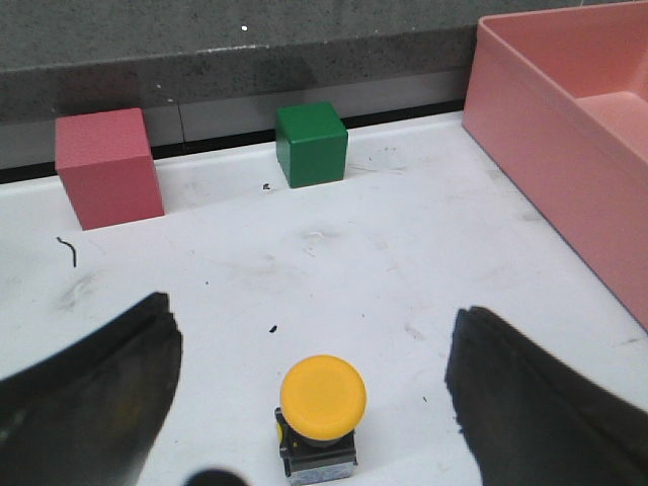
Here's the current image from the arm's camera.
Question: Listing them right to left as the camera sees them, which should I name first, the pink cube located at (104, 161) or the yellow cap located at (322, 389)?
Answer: the yellow cap

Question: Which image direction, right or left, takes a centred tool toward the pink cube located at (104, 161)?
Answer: left

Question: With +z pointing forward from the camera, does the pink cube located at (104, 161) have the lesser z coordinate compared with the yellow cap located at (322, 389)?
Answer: no

